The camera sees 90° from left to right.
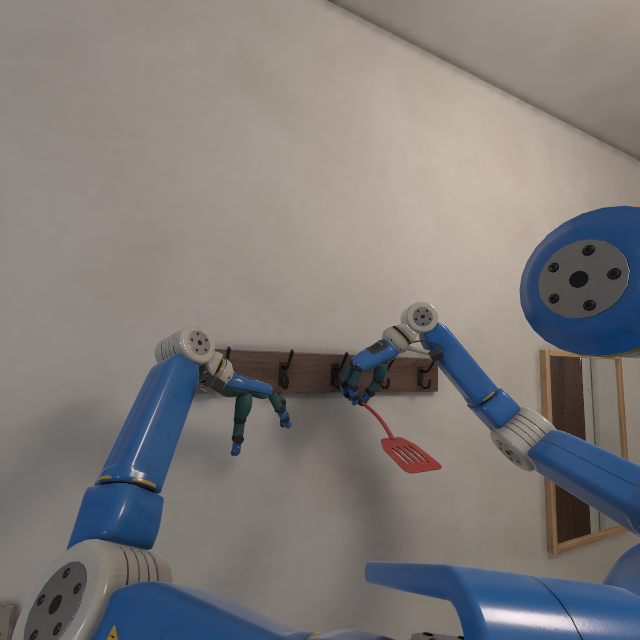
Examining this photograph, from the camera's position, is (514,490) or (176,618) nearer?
(176,618)

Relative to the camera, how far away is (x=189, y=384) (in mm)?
478

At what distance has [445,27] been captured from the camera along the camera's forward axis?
3.330 feet

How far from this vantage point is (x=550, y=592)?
146mm

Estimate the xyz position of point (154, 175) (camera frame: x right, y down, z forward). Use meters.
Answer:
(-0.375, -0.327, 0.720)

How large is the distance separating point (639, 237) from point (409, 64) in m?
1.165

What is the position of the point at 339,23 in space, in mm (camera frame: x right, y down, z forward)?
(59, -896, 961)

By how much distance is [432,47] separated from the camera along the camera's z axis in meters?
1.081

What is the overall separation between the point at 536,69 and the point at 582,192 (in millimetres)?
563

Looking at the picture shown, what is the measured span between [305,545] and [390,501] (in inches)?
10.16

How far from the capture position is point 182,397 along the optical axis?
0.459m

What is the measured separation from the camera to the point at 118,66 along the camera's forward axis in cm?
71.1

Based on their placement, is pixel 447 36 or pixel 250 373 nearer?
pixel 250 373

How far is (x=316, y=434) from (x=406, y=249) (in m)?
0.606

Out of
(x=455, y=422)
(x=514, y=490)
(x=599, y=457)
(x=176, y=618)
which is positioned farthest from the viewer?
(x=514, y=490)

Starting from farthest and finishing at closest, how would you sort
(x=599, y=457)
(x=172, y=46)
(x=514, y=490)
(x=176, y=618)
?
(x=514, y=490)
(x=172, y=46)
(x=599, y=457)
(x=176, y=618)

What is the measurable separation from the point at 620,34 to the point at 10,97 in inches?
66.39

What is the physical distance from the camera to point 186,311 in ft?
2.365

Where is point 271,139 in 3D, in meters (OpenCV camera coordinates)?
(-0.128, -0.477, 0.840)

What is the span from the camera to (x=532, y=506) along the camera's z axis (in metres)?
1.099

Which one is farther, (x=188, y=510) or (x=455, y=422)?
(x=455, y=422)

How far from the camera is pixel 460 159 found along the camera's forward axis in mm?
1113

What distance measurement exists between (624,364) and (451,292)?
1.023m
